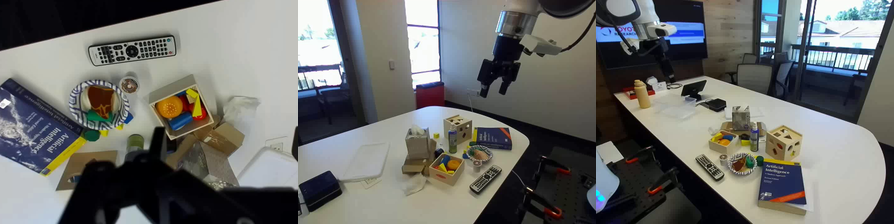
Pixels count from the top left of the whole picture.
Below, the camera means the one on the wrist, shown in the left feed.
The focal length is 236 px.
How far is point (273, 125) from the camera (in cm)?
75.7
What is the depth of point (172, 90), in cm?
60.3
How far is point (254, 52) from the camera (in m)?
0.62
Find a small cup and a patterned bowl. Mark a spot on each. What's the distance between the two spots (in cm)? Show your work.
Small cup: pixel (129, 84), depth: about 58.4 cm
Patterned bowl: pixel (123, 98), depth: about 60.1 cm
Gap across the image: about 3.7 cm
Depth gap = 60.1 - 58.4 = 1.7 cm
Straight-line distance = sqrt(gap across the image^2 + depth gap^2) = sqrt(3.7^2 + 1.7^2) = 4.1 cm
